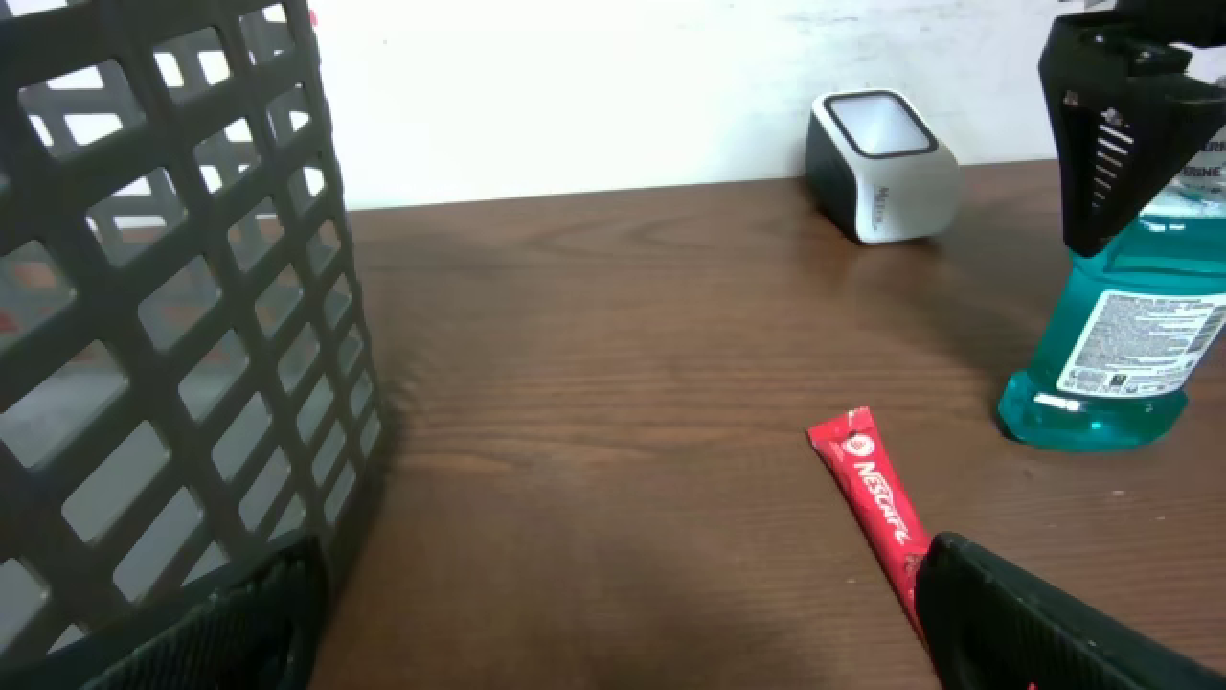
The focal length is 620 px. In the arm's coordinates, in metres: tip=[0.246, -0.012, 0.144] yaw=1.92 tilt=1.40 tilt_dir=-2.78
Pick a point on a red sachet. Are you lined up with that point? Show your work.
Red sachet: pixel (845, 439)
Spot straight below the gripper: below the image
Error right in the image ~ 0.109 m
Error up in the image ~ 0.169 m
Image right, in the arm's axes = (cos(yaw), sin(yaw)) = (cos(1.92), sin(1.92)) = (-0.342, 0.940)
Image up, in the arm's axes = (-sin(yaw), cos(yaw)) = (-0.940, -0.342)
Move = error right * image right + error up * image up = 0.109 * (-0.342, 0.940) + 0.169 * (-0.940, -0.342) = (-0.196, 0.045) m
New position = tip + move = (0.246, -0.012) + (-0.196, 0.045) = (0.050, 0.033) m
Length of the move = sqrt((-0.196)**2 + 0.045**2) = 0.201 m
Lined up (within 0.02 m)? 0.201 >= 0.02, so no
